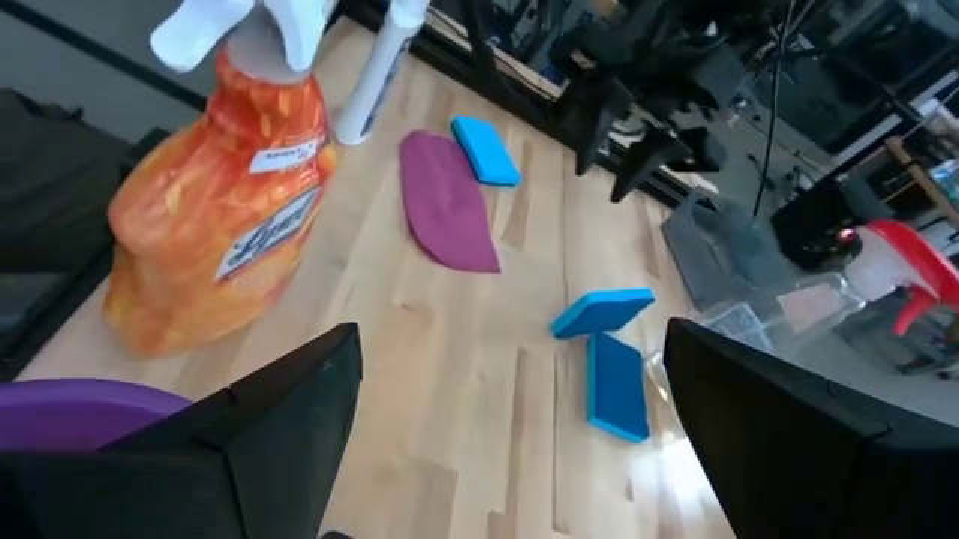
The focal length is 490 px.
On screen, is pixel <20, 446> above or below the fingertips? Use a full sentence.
In the 2D image, pixel <20, 446> is below the fingertips.
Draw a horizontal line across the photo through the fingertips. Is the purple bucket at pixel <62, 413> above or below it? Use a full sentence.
The purple bucket at pixel <62, 413> appears below the fingertips in the photo.
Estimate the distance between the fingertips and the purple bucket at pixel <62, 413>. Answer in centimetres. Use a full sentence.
The straight-line distance between the gripper tips and the purple bucket is 16.8cm.
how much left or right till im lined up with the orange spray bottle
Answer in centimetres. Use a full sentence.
The side-to-side move that centers the gripper on the orange spray bottle is 13.9cm left.
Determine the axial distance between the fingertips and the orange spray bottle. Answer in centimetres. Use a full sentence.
The forward distance from the fingertips along the approach axis to the orange spray bottle is 13.6cm.
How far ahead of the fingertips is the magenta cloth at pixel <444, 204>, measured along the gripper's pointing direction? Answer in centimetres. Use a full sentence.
The magenta cloth at pixel <444, 204> lies ahead of the gripper tips, along the gripper axis, by 43.1cm.
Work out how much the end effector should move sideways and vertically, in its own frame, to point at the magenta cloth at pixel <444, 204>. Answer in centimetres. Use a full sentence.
To center the magenta cloth at pixel <444, 204> on the tool axis, the gripper moves 4.7cm left and 6.9cm down.
